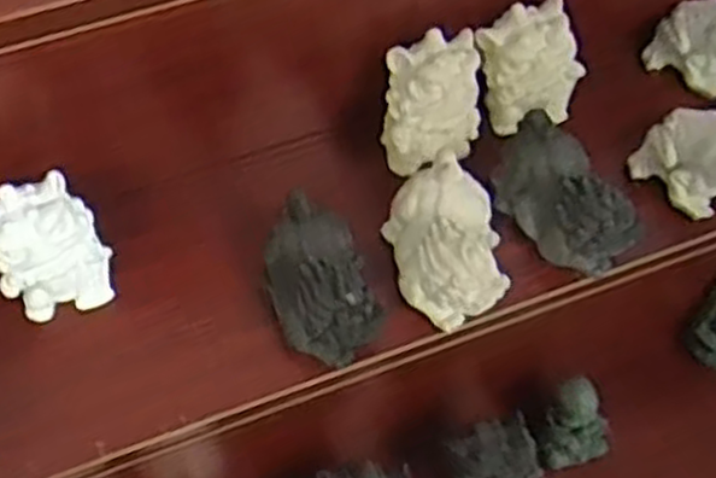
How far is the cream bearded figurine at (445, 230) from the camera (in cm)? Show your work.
Edge pixels: (417, 170), (466, 320)
Real span: about 10.9 cm
Span in pixels = sqrt((466 - 417)^2 + (320 - 170)^2) = 158 px
Focal length: about 910 px
Distance from the camera = focal length * real span / span in pixels = 910 * 10.9 / 158 = 62.8 cm
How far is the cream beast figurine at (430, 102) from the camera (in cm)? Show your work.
Edge pixels: (431, 28), (430, 162)
Real span: about 9.8 cm
Span in pixels = sqrt((431 - 430)^2 + (162 - 28)^2) = 134 px
Distance from the camera = focal length * real span / span in pixels = 910 * 9.8 / 134 = 66.6 cm
